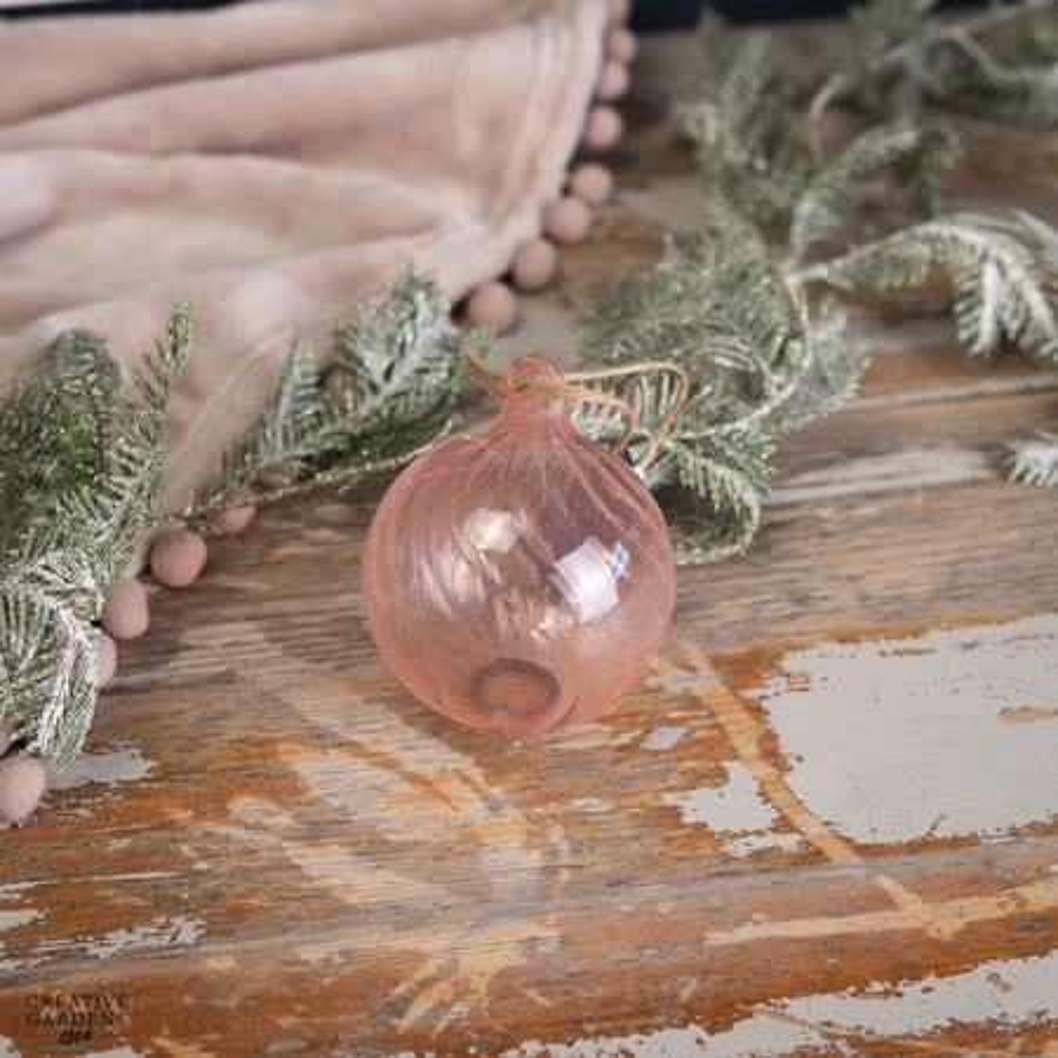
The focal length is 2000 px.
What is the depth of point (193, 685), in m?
0.552
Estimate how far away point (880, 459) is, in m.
0.640
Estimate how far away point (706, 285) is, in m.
0.642
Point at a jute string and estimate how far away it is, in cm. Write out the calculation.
Pixel: (591, 396)
Endpoints: (466, 367), (678, 412)
Size in pixels = sqrt((678 - 466)**2 + (412 - 367)**2) = 217 px
Physical size ~ 5.5 cm
Depth = focal length * physical size / size in pixels = 2000 * 5.5 / 217 = 50.7 cm
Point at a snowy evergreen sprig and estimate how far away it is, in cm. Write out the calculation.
Pixel: (351, 403)
Endpoints: (193, 523), (450, 323)
Size in pixels = sqrt((450 - 193)**2 + (523 - 323)**2) = 326 px
Physical size ~ 9.9 cm
Depth = focal length * physical size / size in pixels = 2000 * 9.9 / 326 = 60.7 cm
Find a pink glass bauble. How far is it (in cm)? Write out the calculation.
Pixel: (518, 572)
Endpoints: (499, 727), (541, 360)
Size in pixels = sqrt((541 - 499)**2 + (727 - 360)**2) = 369 px
Physical size ~ 9.1 cm
Depth = focal length * physical size / size in pixels = 2000 * 9.1 / 369 = 49.3 cm
